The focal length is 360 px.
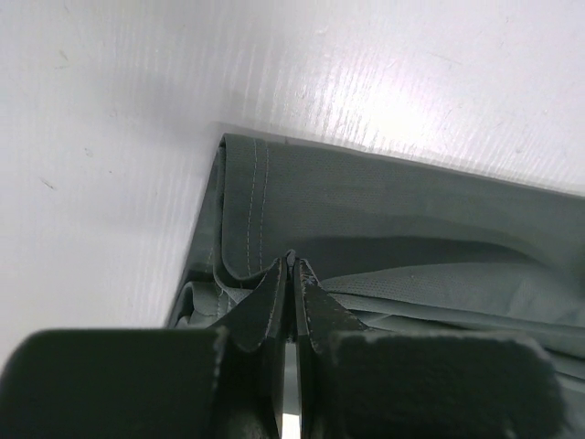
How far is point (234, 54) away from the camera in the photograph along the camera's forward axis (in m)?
0.172

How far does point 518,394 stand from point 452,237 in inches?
8.11

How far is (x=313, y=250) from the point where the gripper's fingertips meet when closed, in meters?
0.061

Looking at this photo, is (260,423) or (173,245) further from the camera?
(173,245)

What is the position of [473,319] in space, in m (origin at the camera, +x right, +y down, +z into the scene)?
(0.114, 0.059, 0.224)

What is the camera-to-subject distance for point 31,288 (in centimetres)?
21.8

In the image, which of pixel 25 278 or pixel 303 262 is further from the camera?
pixel 25 278

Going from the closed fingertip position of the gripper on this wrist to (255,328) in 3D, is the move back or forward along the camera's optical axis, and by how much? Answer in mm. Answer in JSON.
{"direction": "back", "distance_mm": 72}

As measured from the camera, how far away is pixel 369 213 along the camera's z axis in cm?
20.7

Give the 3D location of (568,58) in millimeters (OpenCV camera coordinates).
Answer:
(147, -89, 188)

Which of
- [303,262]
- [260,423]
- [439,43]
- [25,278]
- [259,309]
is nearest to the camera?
[260,423]

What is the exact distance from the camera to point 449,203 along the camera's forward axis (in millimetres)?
213

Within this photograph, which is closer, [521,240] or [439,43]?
[439,43]

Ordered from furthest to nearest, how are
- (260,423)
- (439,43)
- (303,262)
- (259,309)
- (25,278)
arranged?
(25,278) > (439,43) > (303,262) > (259,309) > (260,423)

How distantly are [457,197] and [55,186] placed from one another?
22.8 centimetres

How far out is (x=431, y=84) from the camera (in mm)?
188

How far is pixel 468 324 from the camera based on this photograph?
222mm

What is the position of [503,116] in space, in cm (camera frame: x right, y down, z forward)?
(11.9, -6.2, 19.9)

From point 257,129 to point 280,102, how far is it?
0.059 feet

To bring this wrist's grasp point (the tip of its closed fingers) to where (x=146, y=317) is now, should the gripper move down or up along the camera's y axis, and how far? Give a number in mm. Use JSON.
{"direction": "down", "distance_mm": 44}

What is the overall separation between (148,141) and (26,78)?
0.059m

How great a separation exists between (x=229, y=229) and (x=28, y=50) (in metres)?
0.124

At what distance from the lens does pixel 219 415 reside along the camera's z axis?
0.128ft

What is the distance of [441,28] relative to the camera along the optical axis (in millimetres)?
176

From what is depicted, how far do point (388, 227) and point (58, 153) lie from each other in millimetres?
184

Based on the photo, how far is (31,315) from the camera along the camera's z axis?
0.744ft

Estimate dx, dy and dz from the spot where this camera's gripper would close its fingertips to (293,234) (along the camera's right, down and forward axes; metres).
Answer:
(0.002, -0.012, 0.056)
